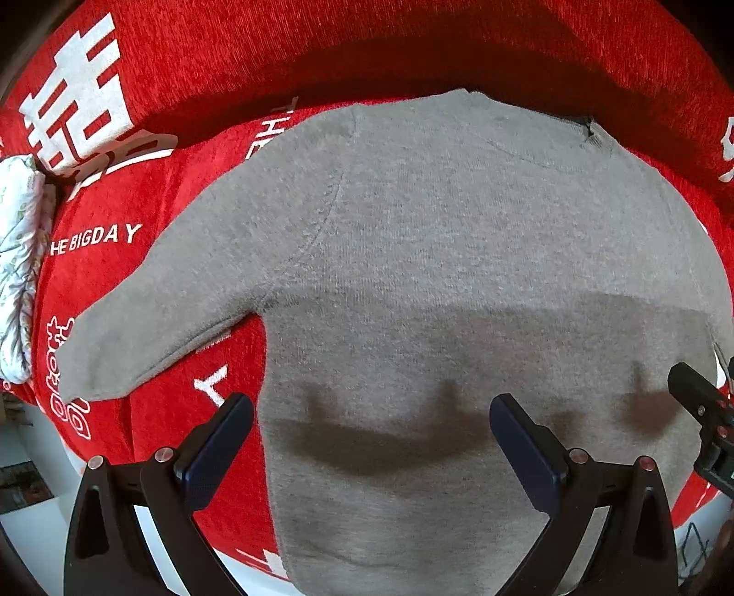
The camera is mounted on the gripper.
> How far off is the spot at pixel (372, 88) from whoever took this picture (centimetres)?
I'd say 21.5 cm.
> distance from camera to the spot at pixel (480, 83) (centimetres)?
19.2 cm or so.
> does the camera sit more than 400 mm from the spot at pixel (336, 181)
nope
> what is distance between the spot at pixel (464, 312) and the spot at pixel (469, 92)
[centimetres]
Somewhere around 21.5 cm.
